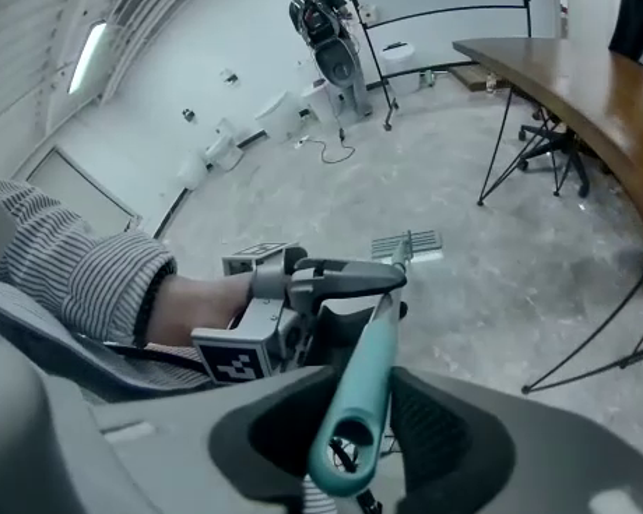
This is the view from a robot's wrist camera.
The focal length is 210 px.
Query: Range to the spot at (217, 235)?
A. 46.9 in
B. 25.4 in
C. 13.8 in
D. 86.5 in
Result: D. 86.5 in
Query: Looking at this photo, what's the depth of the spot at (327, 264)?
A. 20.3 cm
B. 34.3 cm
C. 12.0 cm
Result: A. 20.3 cm
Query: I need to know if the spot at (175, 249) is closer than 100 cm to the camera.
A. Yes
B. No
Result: B. No
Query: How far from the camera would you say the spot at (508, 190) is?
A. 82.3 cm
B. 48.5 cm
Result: A. 82.3 cm
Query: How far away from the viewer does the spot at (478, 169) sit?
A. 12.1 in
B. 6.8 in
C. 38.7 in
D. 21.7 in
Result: C. 38.7 in
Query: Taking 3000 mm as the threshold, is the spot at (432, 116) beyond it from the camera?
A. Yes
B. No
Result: B. No
